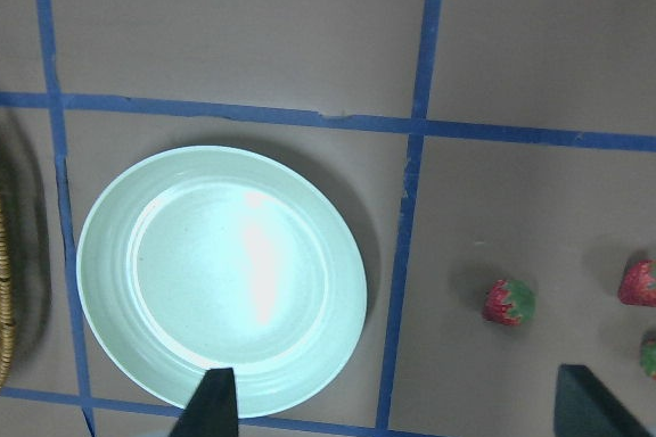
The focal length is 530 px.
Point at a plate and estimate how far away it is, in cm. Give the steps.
Position in the image: (216, 261)
Endpoints: (78, 256), (365, 304)
Span in the image = √((365 − 78)² + (304 − 256)²) = 291 px
True span ≈ 19.5 cm
Depth = focal length × true span ÷ span in the image = 530 × 19.5 ÷ 291 = 35.5 cm
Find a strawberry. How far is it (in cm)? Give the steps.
Position in the image: (652, 283)
Endpoints: (648, 305), (652, 261)
Span in the image = √((652 − 648)² + (305 − 261)²) = 44 px
True span ≈ 2.8 cm
Depth = focal length × true span ÷ span in the image = 530 × 2.8 ÷ 44 = 33.7 cm
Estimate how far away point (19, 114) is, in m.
0.35
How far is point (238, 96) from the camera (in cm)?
33.7
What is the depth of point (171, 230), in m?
0.36
